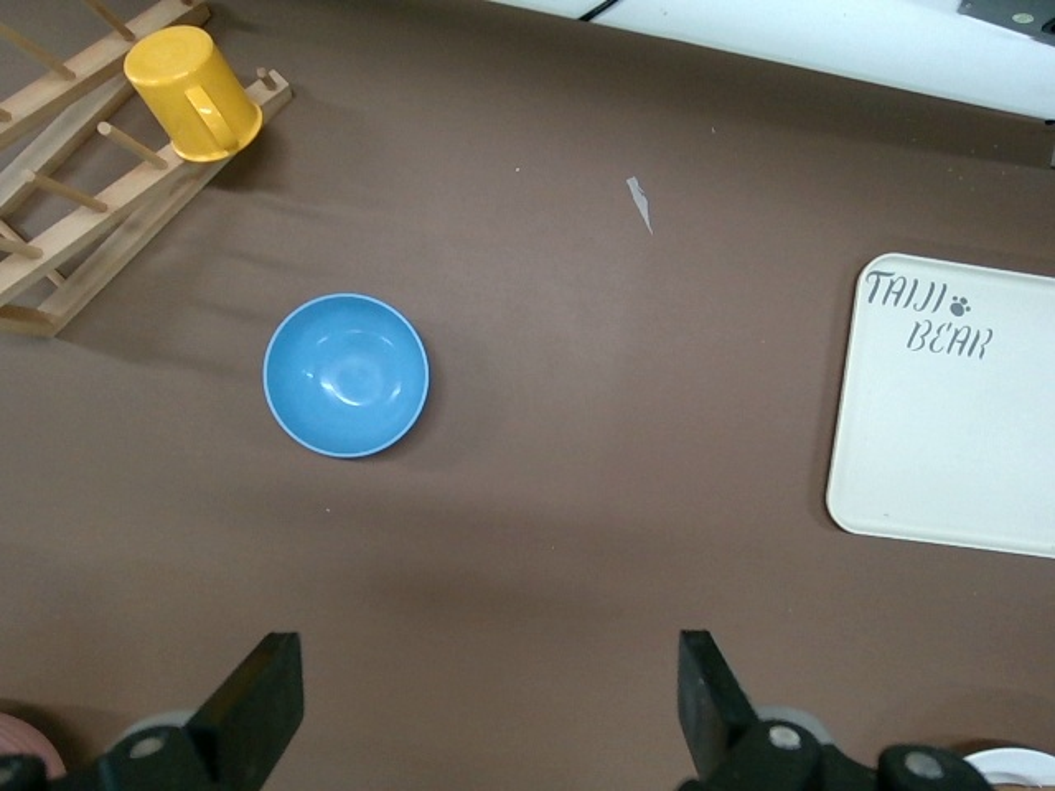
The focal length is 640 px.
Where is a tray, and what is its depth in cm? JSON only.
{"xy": [943, 457], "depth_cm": 60.7}
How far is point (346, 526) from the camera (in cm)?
58.2
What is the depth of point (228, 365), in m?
0.573
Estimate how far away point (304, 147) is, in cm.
57.3
